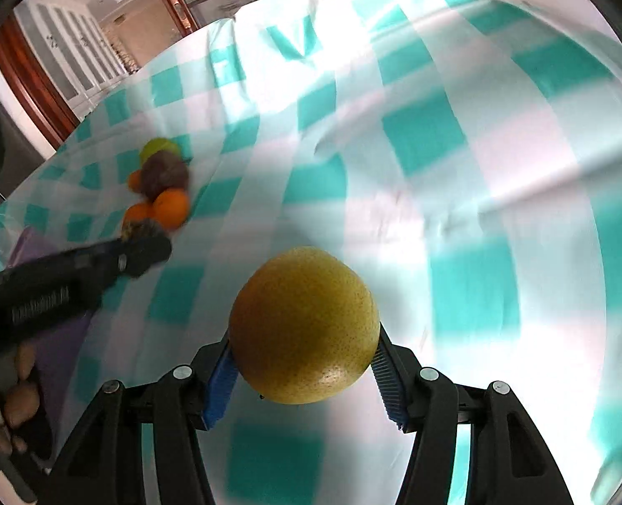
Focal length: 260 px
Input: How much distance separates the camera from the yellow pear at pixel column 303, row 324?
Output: 7.8 centimeters or so.
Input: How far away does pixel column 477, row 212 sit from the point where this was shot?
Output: Estimated at 12.4 centimeters.
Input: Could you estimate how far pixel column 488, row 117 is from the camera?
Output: About 10.3 centimeters from the camera.
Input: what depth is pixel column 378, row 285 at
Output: 15.1 centimeters.
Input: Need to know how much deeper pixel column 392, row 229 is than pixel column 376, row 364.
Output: Roughly 7.2 centimeters farther from the camera.
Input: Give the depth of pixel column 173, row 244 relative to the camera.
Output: About 23.1 centimeters from the camera.
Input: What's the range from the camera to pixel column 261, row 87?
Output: Roughly 27.2 centimeters.
